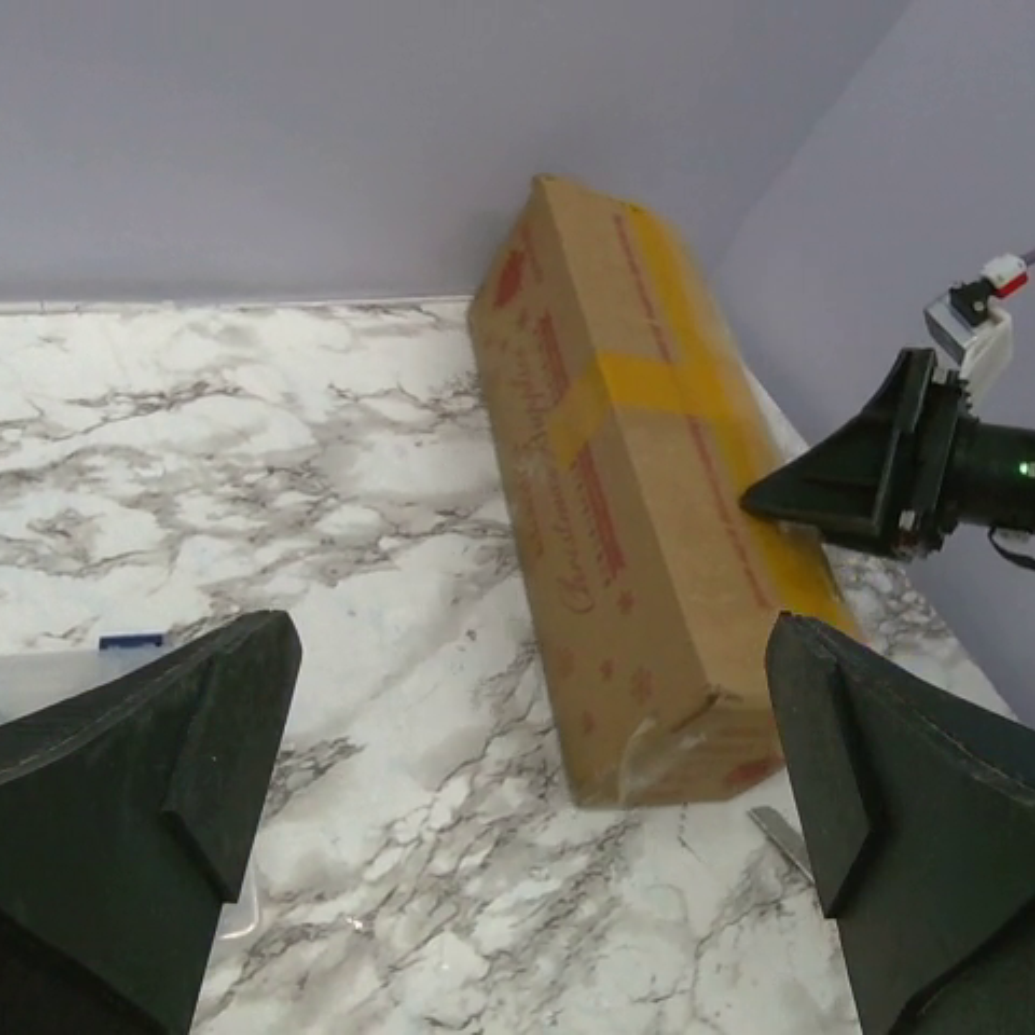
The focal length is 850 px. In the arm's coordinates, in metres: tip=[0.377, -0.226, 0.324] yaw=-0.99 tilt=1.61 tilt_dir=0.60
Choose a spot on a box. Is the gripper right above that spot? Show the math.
Box: at (630, 436)
Going straight down, the gripper lands at: (219, 1011)
Offset right in the picture ~ 0.130 m
Offset up in the picture ~ 0.280 m
Picture right, in the arm's axes = (cos(yaw), sin(yaw)) = (cos(-0.99), sin(-0.99)) = (0.549, -0.836)
Picture up, in the arm's axes = (-sin(yaw), cos(yaw)) = (0.836, 0.549)
Move = offset right * picture right + offset up * picture up = 0.130 * (0.549, -0.836) + 0.280 * (0.836, 0.549) = (0.305, 0.045) m
Target = tip + move = (0.377, -0.226) + (0.305, 0.045) = (0.682, -0.181) m
Length of the move = sqrt(0.305**2 + 0.045**2) = 0.308 m
Lined up (within 0.02 m)? 0.308 >= 0.02, so no
